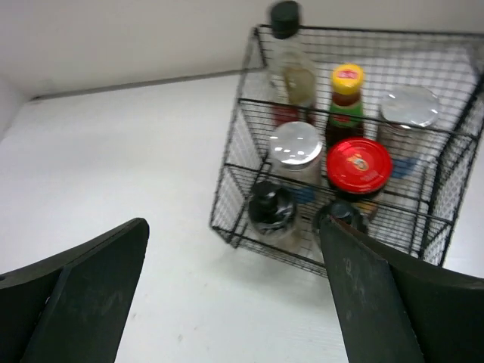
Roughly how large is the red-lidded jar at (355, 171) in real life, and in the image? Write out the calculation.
Actual size ~ 7.1 cm
Edge pixels: (345, 200), (368, 139)
Apparent size = sqrt((368 - 345)**2 + (200 - 139)**2) = 65 px
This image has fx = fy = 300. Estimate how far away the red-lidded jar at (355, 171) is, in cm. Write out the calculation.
Distance from the camera = focal length * actual size / apparent size = 300 * 7.1 / 65 = 32.8 cm
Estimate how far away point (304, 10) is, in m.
0.555
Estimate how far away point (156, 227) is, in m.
0.542
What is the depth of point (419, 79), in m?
0.551
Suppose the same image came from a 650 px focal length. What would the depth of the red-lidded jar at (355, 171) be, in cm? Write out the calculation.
Distance from the camera = focal length * actual size / apparent size = 650 * 7.1 / 65 = 71.0 cm
